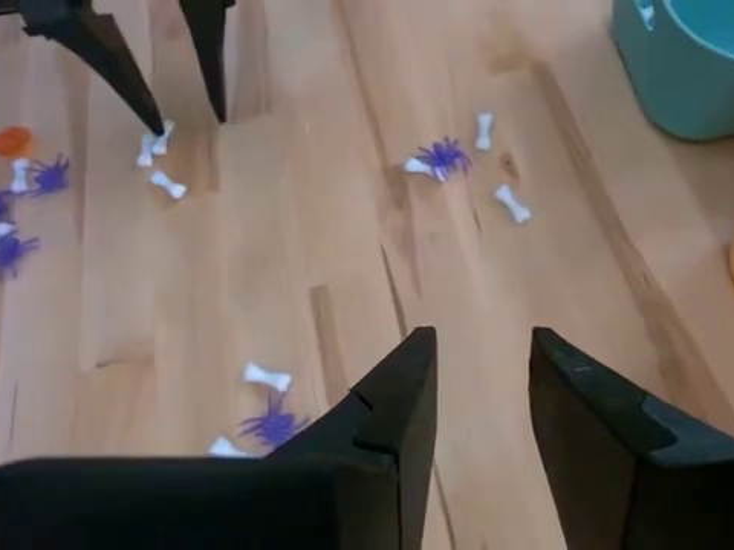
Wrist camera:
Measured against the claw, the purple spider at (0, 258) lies left.
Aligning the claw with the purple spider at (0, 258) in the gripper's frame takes 28 centimetres to the left and 4 centimetres down.
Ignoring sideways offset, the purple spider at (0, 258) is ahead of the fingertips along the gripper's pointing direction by 18 centimetres.
